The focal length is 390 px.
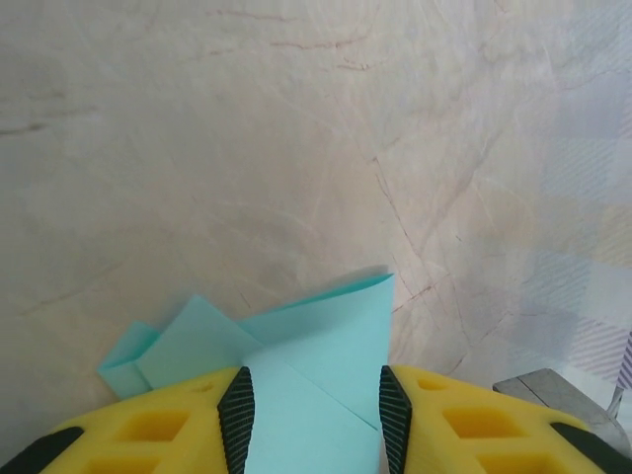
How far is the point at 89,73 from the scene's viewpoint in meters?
0.06

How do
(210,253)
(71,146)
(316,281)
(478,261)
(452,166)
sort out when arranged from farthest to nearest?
(478,261)
(452,166)
(316,281)
(210,253)
(71,146)

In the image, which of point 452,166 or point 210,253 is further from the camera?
point 452,166

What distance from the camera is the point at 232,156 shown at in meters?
0.08

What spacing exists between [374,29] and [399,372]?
3.26 inches

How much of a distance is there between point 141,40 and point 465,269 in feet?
0.45

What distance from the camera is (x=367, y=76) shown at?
9.9 cm

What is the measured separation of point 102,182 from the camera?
0.213 feet

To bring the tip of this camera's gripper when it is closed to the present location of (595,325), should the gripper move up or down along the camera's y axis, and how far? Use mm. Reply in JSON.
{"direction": "down", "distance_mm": 43}

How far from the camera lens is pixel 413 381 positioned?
78 mm

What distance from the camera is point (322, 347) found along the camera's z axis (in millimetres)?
110

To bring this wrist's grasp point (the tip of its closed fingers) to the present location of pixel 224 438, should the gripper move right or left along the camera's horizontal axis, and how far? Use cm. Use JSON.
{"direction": "left", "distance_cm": 1.6}

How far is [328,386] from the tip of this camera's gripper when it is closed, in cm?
2.5

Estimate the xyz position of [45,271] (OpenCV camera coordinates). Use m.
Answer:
(-0.043, 0.005, 0.062)

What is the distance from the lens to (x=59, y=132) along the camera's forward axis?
0.06 meters

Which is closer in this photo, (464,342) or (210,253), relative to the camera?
(210,253)

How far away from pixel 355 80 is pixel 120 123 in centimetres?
5.8

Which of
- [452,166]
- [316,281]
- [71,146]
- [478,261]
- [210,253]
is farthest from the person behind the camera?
[478,261]

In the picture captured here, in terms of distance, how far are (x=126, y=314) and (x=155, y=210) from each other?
0.02 meters

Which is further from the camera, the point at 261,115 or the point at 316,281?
the point at 316,281

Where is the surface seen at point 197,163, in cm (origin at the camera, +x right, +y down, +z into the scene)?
(-2.2, -1.5, 7.5)

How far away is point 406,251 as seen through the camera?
127 millimetres

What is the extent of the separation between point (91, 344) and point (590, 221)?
0.30 metres

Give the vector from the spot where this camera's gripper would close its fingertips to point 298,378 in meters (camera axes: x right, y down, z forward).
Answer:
(-0.004, 0.004, 0.014)

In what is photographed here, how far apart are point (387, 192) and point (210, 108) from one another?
59mm

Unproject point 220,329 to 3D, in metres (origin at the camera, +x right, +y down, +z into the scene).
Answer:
(-0.020, 0.020, 0.087)

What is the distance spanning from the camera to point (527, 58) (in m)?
0.15
